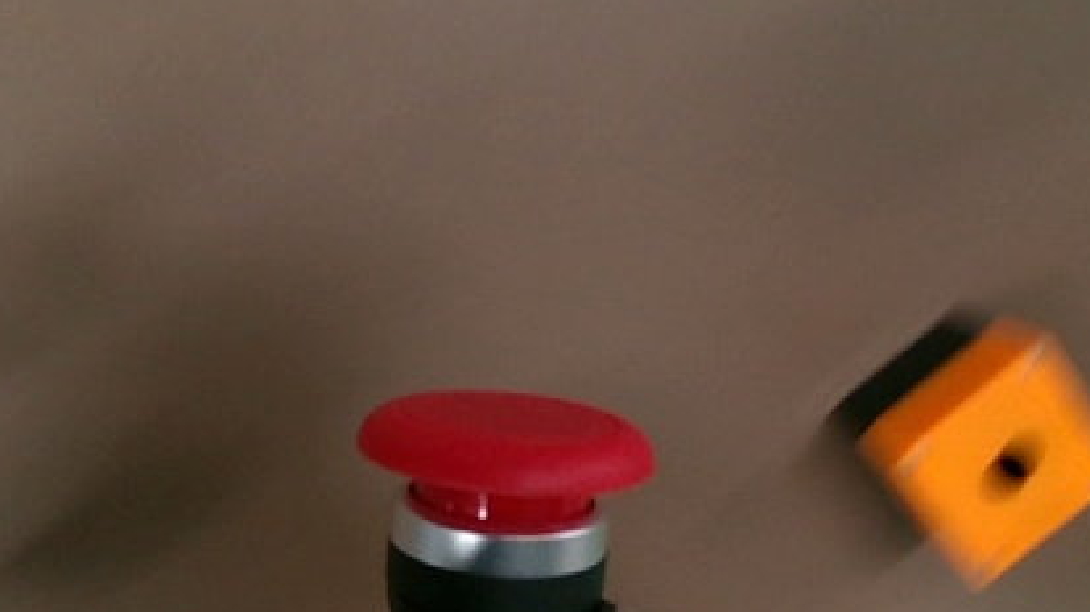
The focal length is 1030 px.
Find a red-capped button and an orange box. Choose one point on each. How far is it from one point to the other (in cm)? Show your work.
Red-capped button: pixel (494, 460), depth ≈ 12.5 cm
Orange box: pixel (998, 447), depth ≈ 41.2 cm
Offset in the image plane ≈ 19.0 cm
Depth offset = 41.2 - 12.5 = 28.7 cm
Straight-line distance = √(offset in the image plane² + depth offset²) = √(19.0² + 28.7²) = 34.4 cm
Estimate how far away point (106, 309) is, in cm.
39.6
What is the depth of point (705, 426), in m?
0.453
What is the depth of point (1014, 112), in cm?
43.1
